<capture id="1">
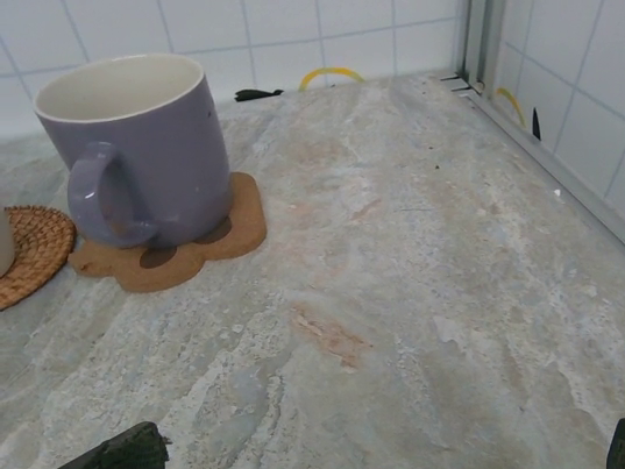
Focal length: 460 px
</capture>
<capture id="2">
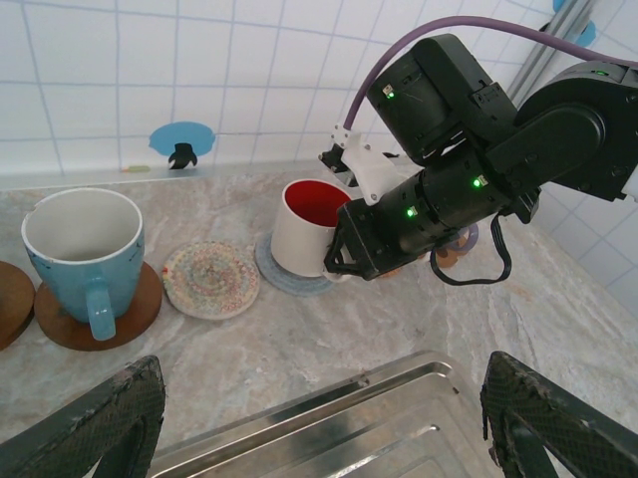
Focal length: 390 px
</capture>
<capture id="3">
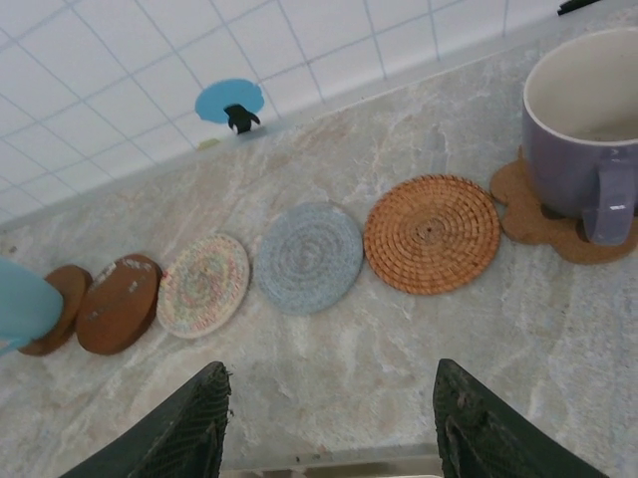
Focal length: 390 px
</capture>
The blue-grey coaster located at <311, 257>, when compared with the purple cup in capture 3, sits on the left.
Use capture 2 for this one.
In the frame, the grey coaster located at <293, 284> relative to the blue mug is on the right.
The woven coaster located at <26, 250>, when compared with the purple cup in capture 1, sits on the left.
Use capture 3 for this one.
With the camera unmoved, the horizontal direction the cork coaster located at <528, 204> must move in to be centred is left.
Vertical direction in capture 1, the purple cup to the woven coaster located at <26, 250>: down.
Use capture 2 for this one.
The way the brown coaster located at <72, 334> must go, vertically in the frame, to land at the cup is up.
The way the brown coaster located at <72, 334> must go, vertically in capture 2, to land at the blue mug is up.
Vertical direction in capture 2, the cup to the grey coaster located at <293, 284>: down.
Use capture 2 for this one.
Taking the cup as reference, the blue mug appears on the left side in the photo.
